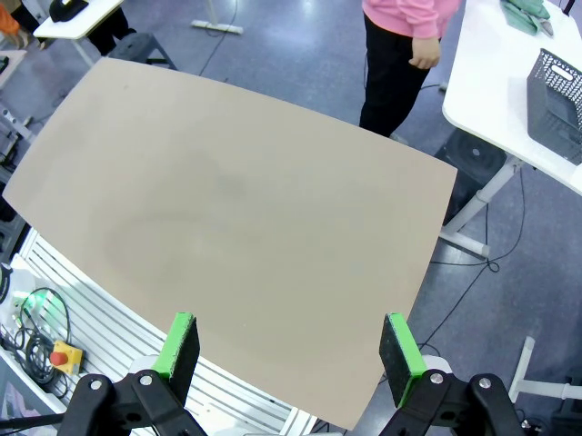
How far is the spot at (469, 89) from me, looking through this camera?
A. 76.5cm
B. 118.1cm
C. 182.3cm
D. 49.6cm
A.

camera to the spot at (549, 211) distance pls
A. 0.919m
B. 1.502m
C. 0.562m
B.

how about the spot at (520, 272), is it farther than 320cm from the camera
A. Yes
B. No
B.

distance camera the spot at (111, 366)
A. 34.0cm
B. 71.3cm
B.

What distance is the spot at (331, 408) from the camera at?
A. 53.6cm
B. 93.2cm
A.

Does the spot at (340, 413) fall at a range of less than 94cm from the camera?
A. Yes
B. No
A.

